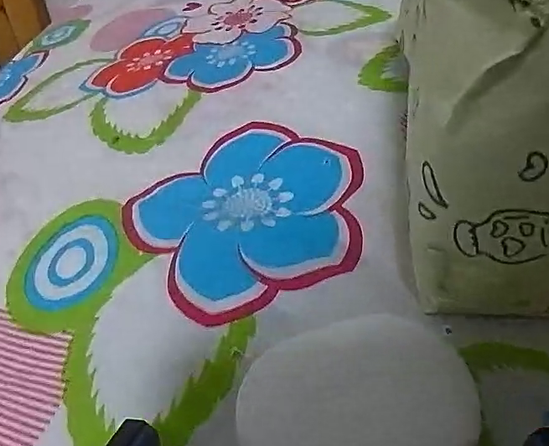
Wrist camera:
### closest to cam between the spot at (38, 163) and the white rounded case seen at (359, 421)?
the white rounded case seen at (359, 421)

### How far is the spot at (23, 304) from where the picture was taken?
16.1 cm

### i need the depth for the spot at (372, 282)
14.7 cm

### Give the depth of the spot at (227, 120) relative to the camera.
22.0 cm

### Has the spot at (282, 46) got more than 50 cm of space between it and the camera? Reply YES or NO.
NO

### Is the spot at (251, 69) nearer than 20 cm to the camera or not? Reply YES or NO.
NO

